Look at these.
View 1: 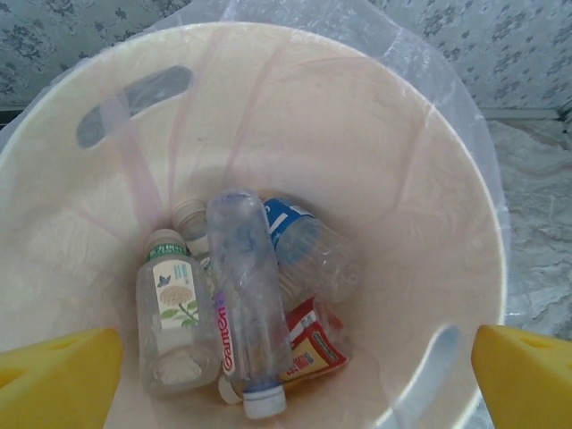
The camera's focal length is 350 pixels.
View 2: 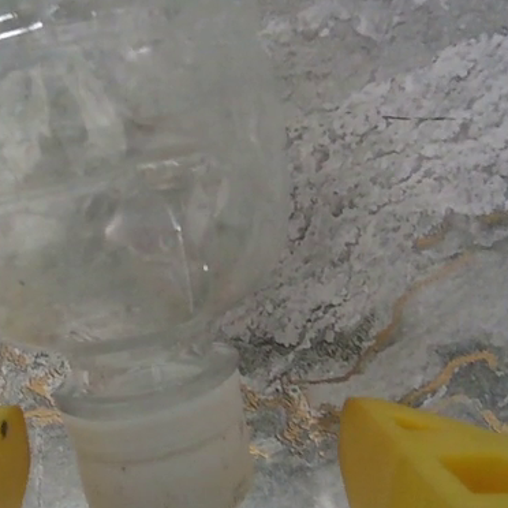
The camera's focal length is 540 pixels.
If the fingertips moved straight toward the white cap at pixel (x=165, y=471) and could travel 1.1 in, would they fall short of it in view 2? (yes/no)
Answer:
no
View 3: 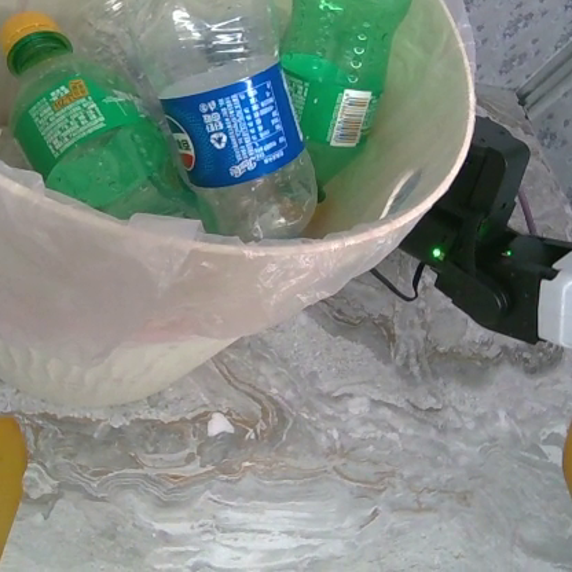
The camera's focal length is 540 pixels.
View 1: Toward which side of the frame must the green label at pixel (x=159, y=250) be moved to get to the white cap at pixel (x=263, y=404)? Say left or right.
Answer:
right
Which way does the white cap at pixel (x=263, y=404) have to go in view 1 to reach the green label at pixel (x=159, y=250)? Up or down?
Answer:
up
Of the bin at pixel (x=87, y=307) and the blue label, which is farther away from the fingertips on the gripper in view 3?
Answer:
the blue label
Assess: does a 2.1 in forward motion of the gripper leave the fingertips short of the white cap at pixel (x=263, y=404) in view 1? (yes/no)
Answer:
yes
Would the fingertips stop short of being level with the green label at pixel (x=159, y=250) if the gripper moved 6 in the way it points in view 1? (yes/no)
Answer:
yes
